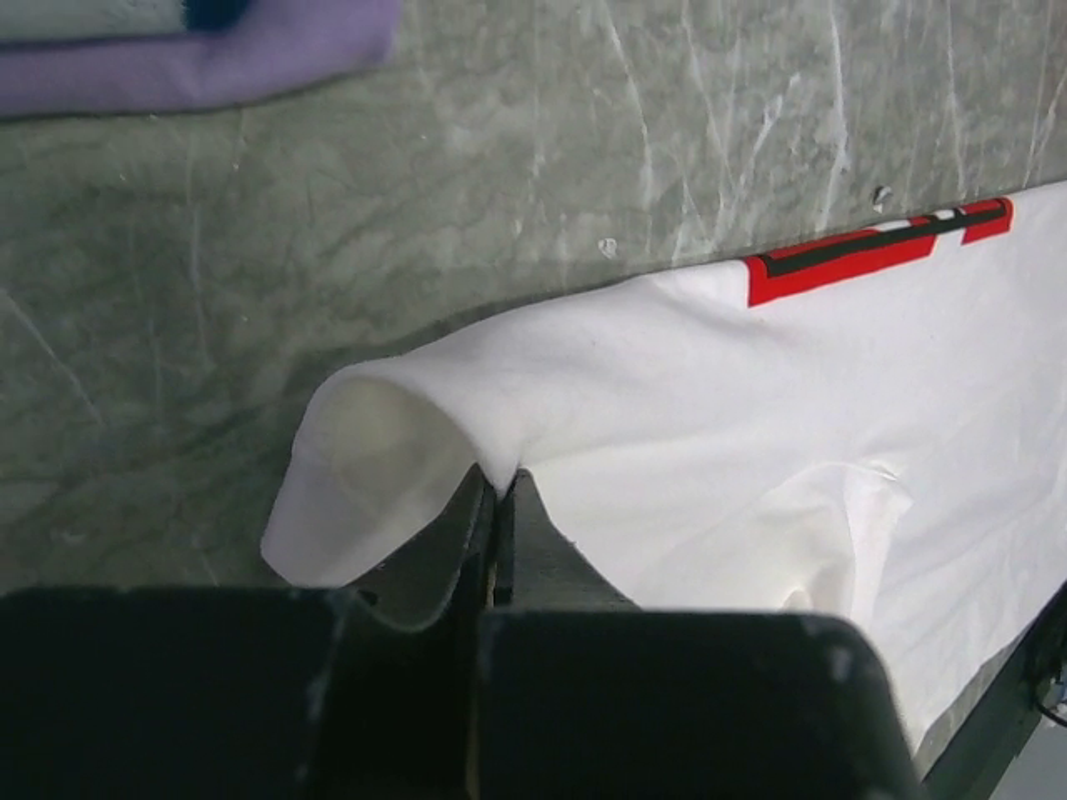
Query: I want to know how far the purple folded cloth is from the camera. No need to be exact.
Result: Approx. 128 millimeters
